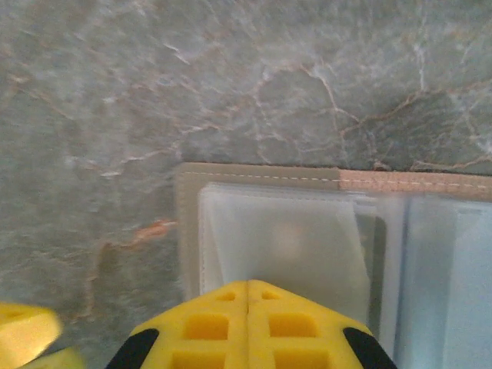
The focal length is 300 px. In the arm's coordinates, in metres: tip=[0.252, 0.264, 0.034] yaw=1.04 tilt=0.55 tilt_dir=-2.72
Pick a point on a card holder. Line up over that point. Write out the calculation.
Card holder: pixel (262, 173)
Where the gripper would land: (268, 276)
Gap right in the image ≈ -0.003 m
Gap up in the image ≈ 0.037 m
Image right, in the arm's axes = (cos(yaw), sin(yaw)) = (cos(1.04), sin(1.04)) = (0.506, 0.862)
Image up, in the arm's axes = (-sin(yaw), cos(yaw)) = (-0.862, 0.506)
Move = gap right · image right + gap up · image up = -0.003 · (0.506, 0.862) + 0.037 · (-0.862, 0.506) = (-0.033, 0.016) m
New position = tip + move = (0.252, 0.264) + (-0.033, 0.016) = (0.219, 0.280) m
Length of the move = √((-0.033)² + 0.016²) = 0.037 m
Already lined up (within 0.02 m)? 0.037 ≥ 0.02, so no
